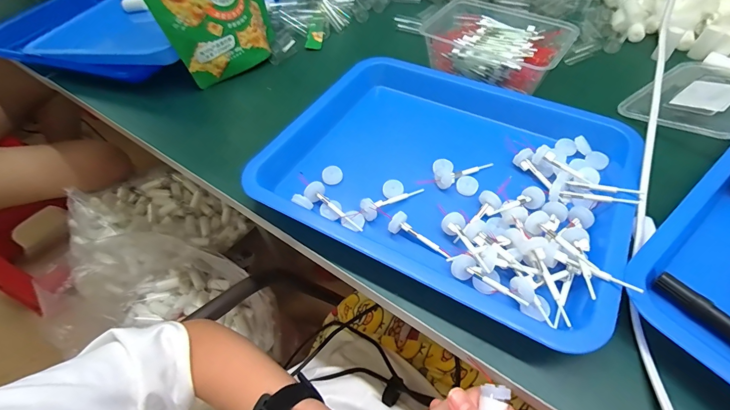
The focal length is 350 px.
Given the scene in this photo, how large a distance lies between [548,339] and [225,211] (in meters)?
0.826

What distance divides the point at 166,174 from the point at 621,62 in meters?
0.968

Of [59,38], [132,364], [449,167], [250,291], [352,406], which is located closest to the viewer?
[132,364]

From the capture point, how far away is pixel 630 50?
1.576 ft

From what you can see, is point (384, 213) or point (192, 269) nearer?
point (384, 213)

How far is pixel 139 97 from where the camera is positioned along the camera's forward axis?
502 mm

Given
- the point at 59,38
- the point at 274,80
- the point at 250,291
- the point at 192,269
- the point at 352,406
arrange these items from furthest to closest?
the point at 192,269 → the point at 59,38 → the point at 274,80 → the point at 250,291 → the point at 352,406

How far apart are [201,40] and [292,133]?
203 mm

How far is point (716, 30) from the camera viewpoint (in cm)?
43.4

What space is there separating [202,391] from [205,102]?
35.9 centimetres

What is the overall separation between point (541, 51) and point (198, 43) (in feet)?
1.407

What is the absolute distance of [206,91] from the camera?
0.496 m

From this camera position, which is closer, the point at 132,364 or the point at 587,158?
the point at 132,364

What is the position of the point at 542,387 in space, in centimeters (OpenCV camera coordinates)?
(12.7, 13.0, 24.8)

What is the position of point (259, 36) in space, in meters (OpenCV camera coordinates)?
(-0.148, -0.239, 0.501)

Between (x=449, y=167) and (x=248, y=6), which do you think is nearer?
(x=449, y=167)

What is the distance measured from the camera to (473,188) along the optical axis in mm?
344

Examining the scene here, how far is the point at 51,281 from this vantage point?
23.58 inches

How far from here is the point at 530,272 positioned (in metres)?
0.272

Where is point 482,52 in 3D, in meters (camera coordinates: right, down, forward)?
(0.146, -0.188, 0.427)

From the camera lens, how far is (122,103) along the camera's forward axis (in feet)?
1.646

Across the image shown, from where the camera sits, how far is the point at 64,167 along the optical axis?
2.592 ft

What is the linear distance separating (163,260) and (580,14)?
35.67 inches
